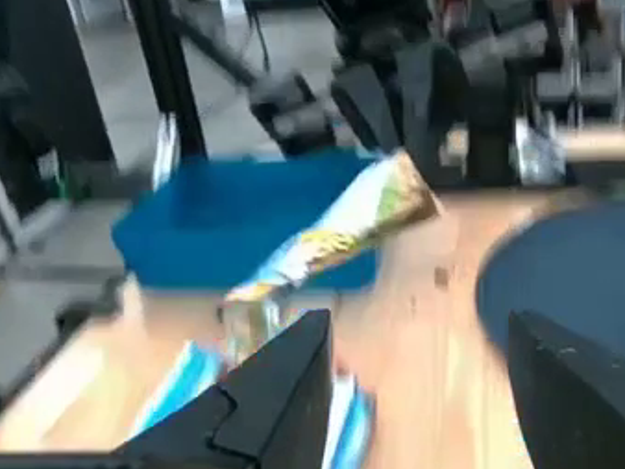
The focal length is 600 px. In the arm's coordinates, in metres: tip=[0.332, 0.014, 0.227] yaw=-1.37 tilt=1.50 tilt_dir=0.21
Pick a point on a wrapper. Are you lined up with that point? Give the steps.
Wrapper: pixel (387, 202)
Where the gripper would land, going straight down: below the image
Error right in the image ~ -0.004 m
Error up in the image ~ 0.161 m
Image right, in the arm's axes = (cos(yaw), sin(yaw)) = (cos(-1.37), sin(-1.37)) = (0.199, -0.980)
Image up, in the arm's axes = (-sin(yaw), cos(yaw)) = (0.980, 0.199)
Move = error right * image right + error up * image up = -0.004 * (0.199, -0.980) + 0.161 * (0.980, 0.199) = (0.157, 0.036) m
Target = tip + move = (0.332, 0.014) + (0.157, 0.036) = (0.489, 0.050) m
Length of the move = sqrt(0.157**2 + 0.036**2) = 0.161 m
Lined up (within 0.02 m)? 0.161 >= 0.02, so no
